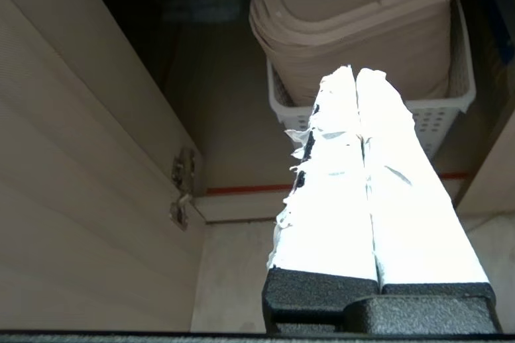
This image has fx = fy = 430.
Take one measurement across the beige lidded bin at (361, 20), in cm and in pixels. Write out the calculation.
True span ≈ 23.4 cm
Opposite edges: (252, 26), (450, 16)
Span in the image = √((450 − 252)² + (26 − 16)²) = 198 px
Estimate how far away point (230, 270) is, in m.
0.707
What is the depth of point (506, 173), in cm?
55.7
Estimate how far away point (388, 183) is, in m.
0.083
